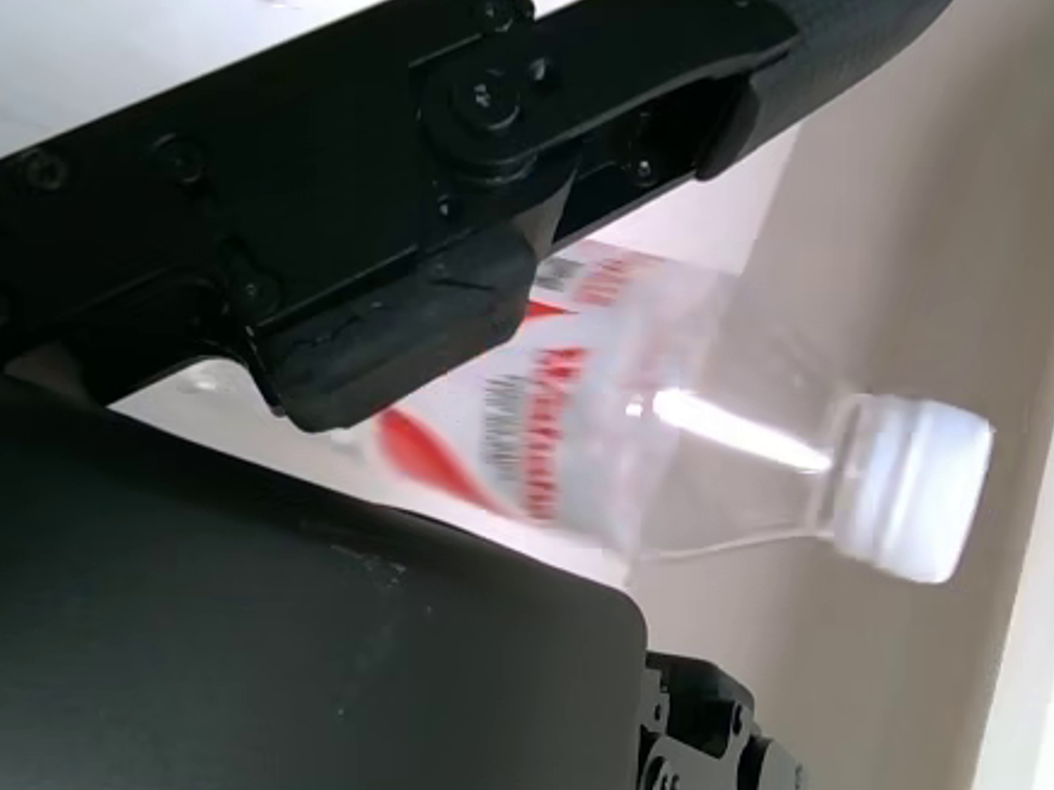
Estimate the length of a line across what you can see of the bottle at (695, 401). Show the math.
Actual size ≈ 5.6 cm
Opposite edges: (637, 558), (738, 286)
Size in pixels = sqrt((738 - 637)^2 + (558 - 286)^2) = 290 px
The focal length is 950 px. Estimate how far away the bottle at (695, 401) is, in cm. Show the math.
Depth = focal length * actual size / size in pixels = 950 * 5.6 / 290 = 18.3 cm
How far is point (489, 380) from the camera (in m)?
0.170
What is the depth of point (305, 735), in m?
0.065
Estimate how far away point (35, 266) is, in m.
0.069
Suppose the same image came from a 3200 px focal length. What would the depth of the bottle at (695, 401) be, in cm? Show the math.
Depth = focal length * actual size / size in pixels = 3200 * 5.6 / 290 = 61.8 cm
